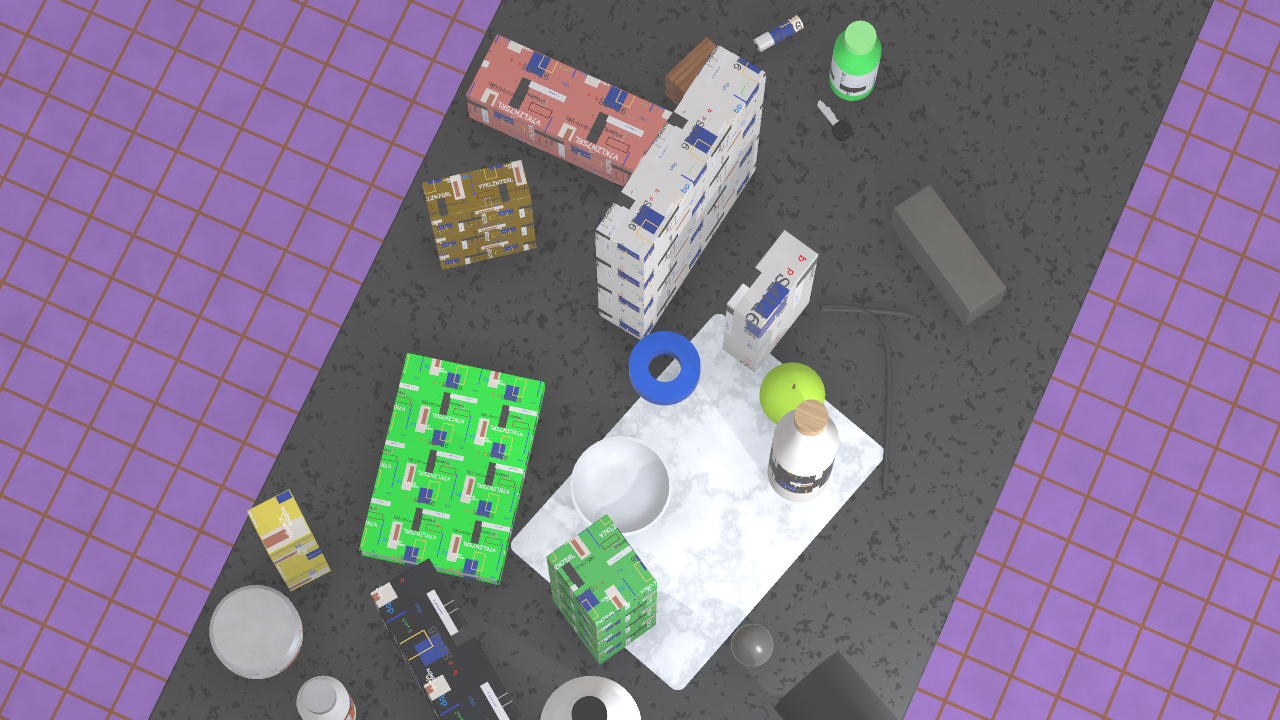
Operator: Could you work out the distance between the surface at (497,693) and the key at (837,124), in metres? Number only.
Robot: 0.70
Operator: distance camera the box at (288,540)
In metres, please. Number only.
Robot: 2.83
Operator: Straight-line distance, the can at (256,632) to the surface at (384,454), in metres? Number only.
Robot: 0.21
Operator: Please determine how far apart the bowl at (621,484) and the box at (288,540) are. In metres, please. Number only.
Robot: 0.36
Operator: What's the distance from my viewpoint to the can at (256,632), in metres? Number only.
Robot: 2.96
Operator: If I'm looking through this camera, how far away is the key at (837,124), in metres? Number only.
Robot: 3.11
